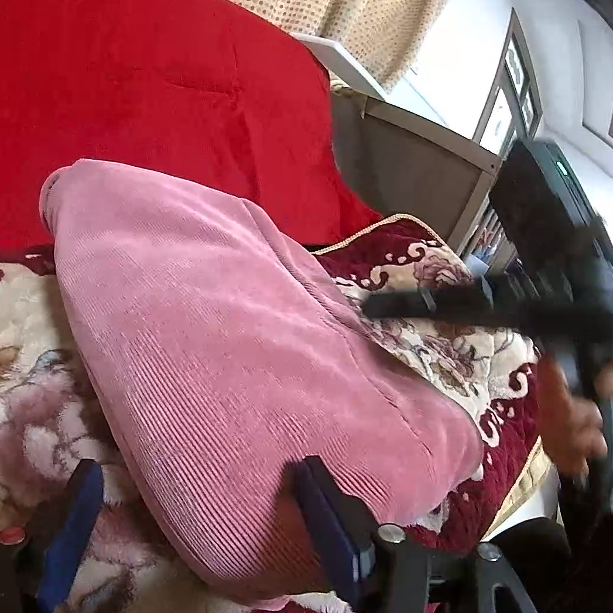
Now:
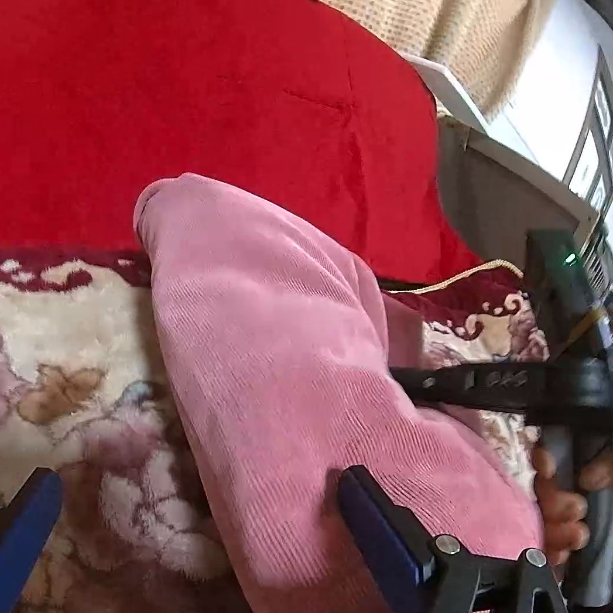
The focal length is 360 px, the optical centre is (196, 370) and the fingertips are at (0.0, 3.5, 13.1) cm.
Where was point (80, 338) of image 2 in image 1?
out of view
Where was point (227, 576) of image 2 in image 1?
[139, 500]
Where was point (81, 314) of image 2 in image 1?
out of view
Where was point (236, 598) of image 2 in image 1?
[153, 522]
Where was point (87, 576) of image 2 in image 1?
[21, 514]
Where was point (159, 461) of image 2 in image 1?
[70, 410]
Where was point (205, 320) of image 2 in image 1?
[107, 284]
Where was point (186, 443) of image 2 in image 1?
[93, 393]
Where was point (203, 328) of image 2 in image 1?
[106, 291]
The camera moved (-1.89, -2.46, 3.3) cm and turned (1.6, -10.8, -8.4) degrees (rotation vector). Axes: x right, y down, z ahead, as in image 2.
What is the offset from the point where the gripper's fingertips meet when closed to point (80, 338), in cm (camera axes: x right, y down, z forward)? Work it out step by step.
Same point in image 1: out of view, so can't triangulate
Depth by eye ≈ 22.8 cm
Right of the camera ≈ -7.7 cm
Down from the camera ≈ -2.2 cm
Offset = (right, down, depth) - fingertips = (-7.7, -2.2, 22.8) - (0.0, 3.5, 13.1) = (-7.7, -5.7, 9.7) cm
Would the fingertips close on that exact spot? no
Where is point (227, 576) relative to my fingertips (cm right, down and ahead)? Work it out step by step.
Same point in image 1: (139, 500)
Lens distortion: too large to triangulate
Depth by eye ≈ 14.1 cm
Right of the camera ≈ 1.4 cm
Down from the camera ≈ 9.1 cm
Offset = (right, down, depth) - fingertips = (1.4, 9.1, 14.1) - (0.0, 3.5, 13.1) = (1.4, 5.6, 1.0) cm
Would the fingertips close on that exact spot? no
